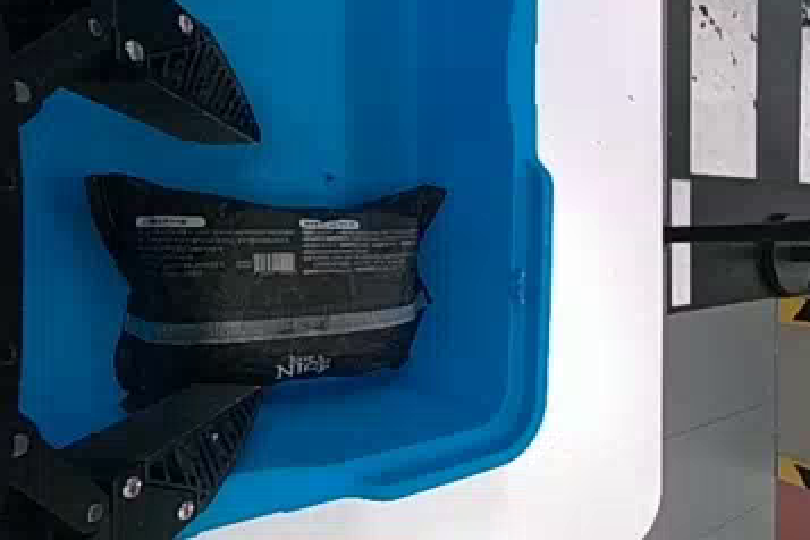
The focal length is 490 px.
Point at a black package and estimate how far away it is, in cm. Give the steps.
Pixel: (277, 293)
Edges: (131, 290), (428, 301)
Size in the image = √((428 − 131)² + (301 − 290)²) = 297 px
Physical size ≈ 11.9 cm
Depth = focal length × physical size ÷ size in the image = 490 × 11.9 ÷ 297 = 19.6 cm
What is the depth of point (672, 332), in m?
1.60
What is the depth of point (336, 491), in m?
0.16
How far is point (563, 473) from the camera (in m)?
0.31
